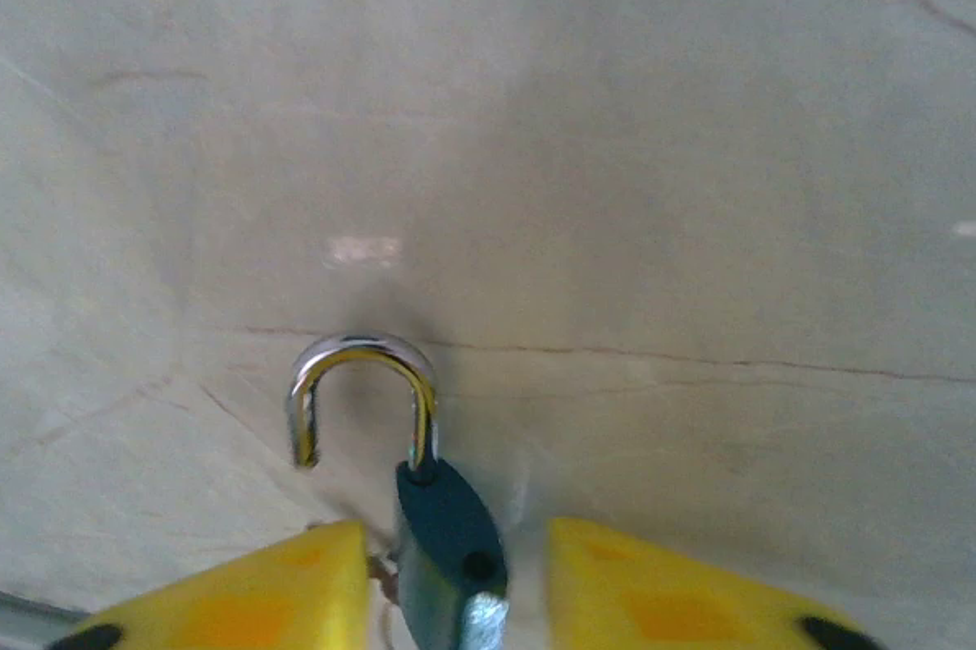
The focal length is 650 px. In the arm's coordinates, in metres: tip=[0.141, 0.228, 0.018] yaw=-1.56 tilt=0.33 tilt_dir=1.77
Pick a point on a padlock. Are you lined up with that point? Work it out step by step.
Padlock: pixel (451, 580)
Where the gripper would land: (453, 554)
Gap right in the image ≈ 0.002 m
Gap up in the image ≈ 0.005 m, ignoring height (the point only appears below the landing spot because of the viewpoint)
Image right, in the arm's axes = (cos(yaw), sin(yaw)) = (cos(-1.56), sin(-1.56)) = (0.011, -1.000)
Image up, in the arm's axes = (-sin(yaw), cos(yaw)) = (1.000, 0.011)
Move = gap right · image right + gap up · image up = 0.002 · (0.011, -1.000) + 0.005 · (1.000, 0.011) = (0.005, -0.002) m
Target = tip + move = (0.141, 0.228) + (0.005, -0.002) = (0.146, 0.226) m
Distance to move = √(0.005² + (-0.002)²) = 0.005 m
Lined up (within 0.02 m)? 0.005 < 0.02, so yes
